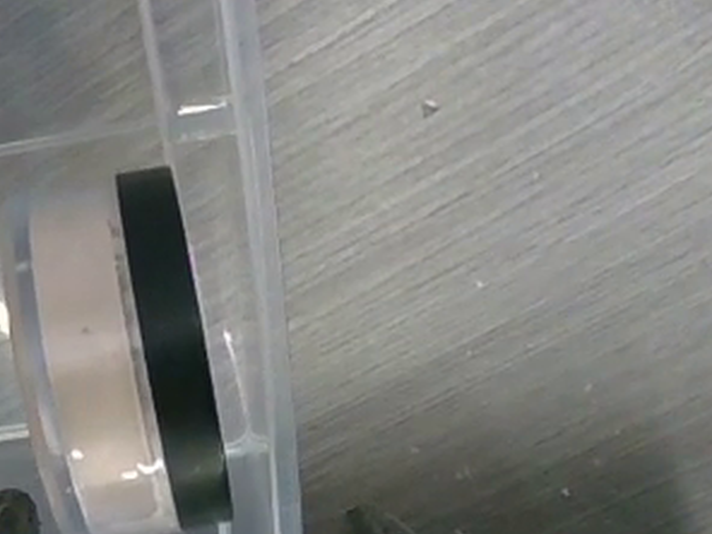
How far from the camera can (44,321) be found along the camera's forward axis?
5.76 inches

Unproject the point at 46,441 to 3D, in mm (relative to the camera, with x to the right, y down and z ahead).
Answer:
(-46, 26, 148)

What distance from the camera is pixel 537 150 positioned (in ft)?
0.939

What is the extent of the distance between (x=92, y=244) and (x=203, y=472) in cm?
3.8

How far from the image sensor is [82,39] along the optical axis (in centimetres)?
25.6

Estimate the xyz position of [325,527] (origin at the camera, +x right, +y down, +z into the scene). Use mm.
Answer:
(-10, 82, 322)

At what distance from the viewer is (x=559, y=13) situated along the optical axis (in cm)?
27.3

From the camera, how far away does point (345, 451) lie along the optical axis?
1.026 feet

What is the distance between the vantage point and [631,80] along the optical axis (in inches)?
11.15

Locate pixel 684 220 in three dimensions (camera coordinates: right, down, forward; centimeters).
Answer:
(8.7, -1.2, 30.0)

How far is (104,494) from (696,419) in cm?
22.2

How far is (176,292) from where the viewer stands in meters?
0.152

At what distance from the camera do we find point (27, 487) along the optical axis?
0.977 ft

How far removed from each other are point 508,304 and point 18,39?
0.150 metres

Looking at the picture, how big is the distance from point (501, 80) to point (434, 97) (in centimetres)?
1.7

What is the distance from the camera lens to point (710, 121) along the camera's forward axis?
0.954 feet
